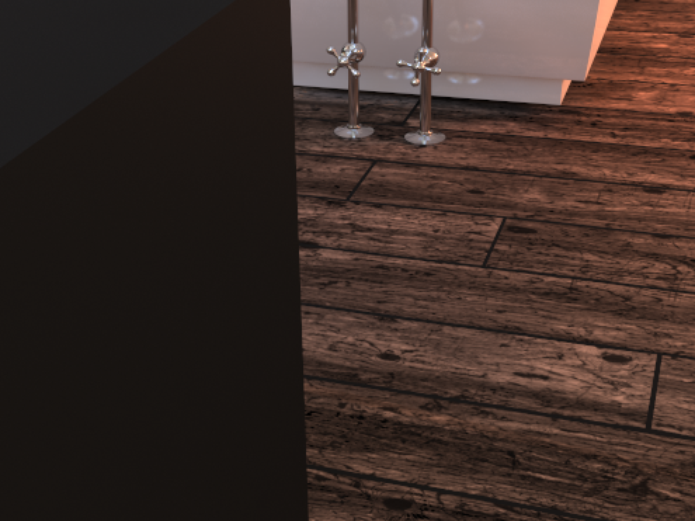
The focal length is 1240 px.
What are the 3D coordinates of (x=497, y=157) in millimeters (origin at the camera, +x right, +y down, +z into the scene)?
(306, -210, 2582)

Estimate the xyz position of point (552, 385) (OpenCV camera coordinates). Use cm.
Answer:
(29, 18, 182)

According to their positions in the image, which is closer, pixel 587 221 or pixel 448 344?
pixel 448 344

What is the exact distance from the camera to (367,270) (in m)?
2.14

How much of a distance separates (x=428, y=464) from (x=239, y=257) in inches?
34.6

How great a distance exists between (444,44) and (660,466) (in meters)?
1.33

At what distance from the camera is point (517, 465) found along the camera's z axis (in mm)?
1647

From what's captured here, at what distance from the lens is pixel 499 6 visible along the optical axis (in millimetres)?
2627

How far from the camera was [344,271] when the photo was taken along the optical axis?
213 centimetres

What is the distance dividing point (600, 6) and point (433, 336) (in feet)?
3.29

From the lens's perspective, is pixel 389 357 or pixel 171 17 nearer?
pixel 171 17

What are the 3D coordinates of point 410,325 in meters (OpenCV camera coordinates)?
(0.10, 0.10, 1.97)

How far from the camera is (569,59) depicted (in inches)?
106

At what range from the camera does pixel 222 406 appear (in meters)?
0.84

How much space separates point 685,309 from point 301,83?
4.03ft

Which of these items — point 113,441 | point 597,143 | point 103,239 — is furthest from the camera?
point 597,143

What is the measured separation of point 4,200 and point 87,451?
18cm

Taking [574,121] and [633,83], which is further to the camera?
[633,83]

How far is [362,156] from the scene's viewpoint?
260 centimetres

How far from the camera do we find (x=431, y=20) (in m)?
2.54

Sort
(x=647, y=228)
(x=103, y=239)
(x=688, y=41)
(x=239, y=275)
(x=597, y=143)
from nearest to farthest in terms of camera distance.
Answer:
(x=103, y=239) → (x=239, y=275) → (x=647, y=228) → (x=597, y=143) → (x=688, y=41)

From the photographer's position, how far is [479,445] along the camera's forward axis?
1685 mm

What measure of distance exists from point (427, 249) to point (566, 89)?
0.83m
